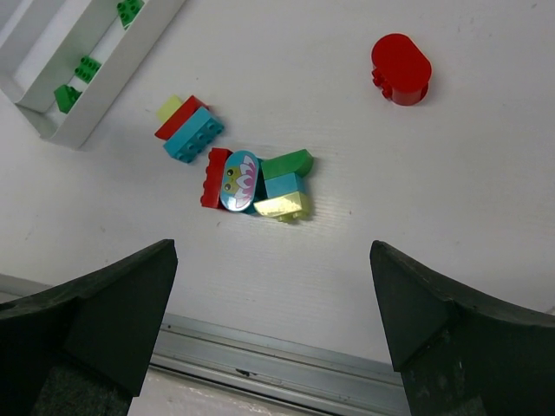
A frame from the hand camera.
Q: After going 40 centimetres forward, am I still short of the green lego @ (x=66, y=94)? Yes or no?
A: No.
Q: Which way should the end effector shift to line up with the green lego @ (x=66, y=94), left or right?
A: Left.
